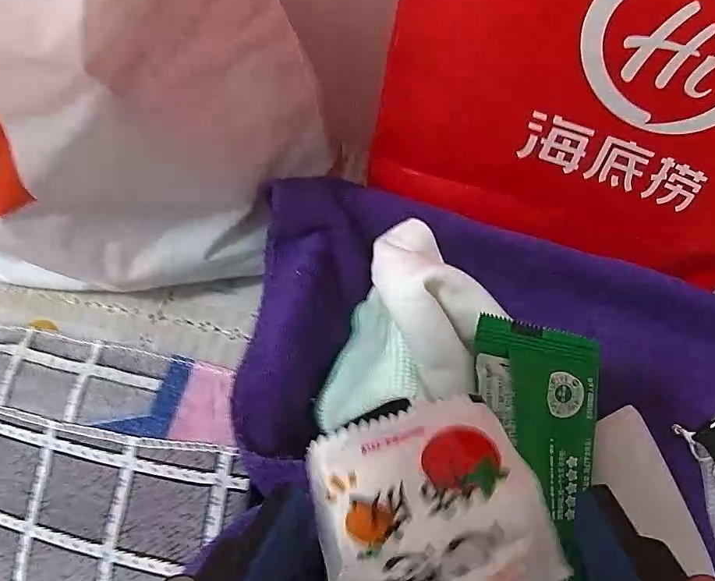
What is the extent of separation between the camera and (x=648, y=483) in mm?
136

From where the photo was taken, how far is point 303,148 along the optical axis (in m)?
0.218

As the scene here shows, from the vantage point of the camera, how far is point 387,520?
107 millimetres

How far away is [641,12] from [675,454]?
21.1 cm

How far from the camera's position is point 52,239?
0.563 feet

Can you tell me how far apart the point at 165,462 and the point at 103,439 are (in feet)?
0.105

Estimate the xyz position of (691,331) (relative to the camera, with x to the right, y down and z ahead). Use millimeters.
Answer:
(196, 18, 233)

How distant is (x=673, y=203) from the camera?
20.3cm

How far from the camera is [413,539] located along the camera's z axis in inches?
4.12

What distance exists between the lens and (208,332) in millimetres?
218

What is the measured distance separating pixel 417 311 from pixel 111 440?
0.141 metres

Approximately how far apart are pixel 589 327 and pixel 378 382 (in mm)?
142

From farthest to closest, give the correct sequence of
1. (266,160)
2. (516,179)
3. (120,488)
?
(516,179) > (266,160) > (120,488)

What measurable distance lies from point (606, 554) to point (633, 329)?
0.631 feet

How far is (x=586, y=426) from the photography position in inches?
5.79

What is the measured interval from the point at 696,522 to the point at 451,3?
26.1 cm

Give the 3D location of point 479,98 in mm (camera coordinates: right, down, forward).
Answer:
(50, -85, 193)

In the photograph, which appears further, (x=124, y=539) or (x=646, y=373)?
(x=646, y=373)

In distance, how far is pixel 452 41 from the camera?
177mm

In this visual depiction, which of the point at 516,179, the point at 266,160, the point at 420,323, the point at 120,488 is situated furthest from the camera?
the point at 516,179

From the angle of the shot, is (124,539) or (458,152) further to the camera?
(458,152)

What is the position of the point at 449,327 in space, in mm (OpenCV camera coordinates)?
(28, 11, 143)

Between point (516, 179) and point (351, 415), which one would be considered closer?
point (351, 415)
